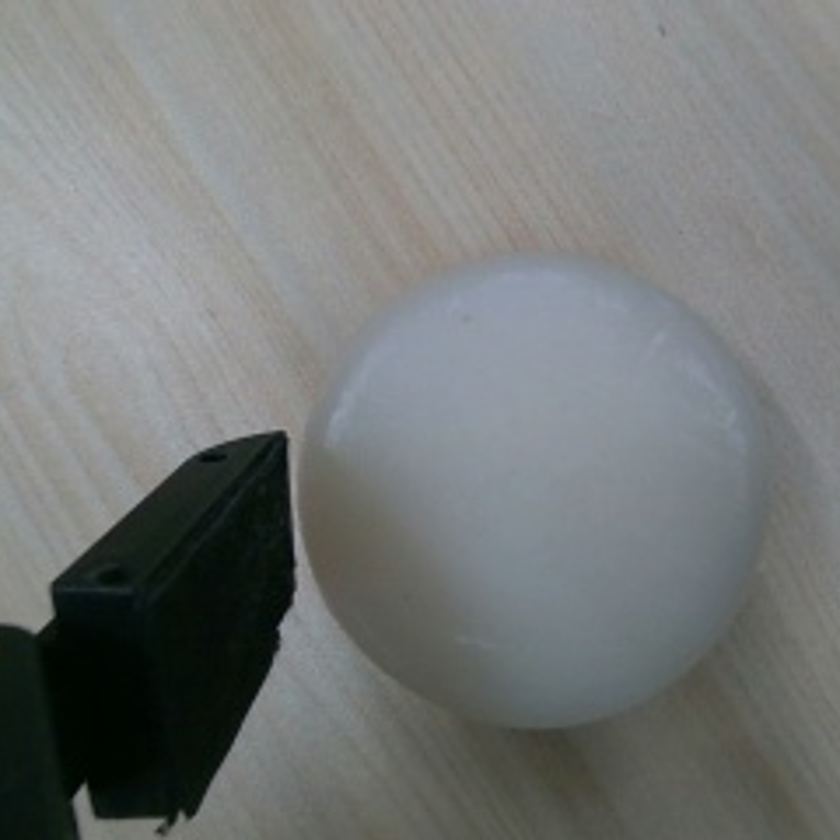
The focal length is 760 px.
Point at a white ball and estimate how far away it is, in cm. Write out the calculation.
Pixel: (537, 446)
Edges: (430, 698), (638, 282)
Apparent size = √((638 − 430)² + (698 − 282)²) = 465 px
Real size ≈ 6.2 cm
Distance from the camera = focal length × real size / apparent size = 760 × 6.2 / 465 = 10.1 cm
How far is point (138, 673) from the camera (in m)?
0.064
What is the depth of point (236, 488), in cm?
8.2
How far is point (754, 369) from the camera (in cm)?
13.2
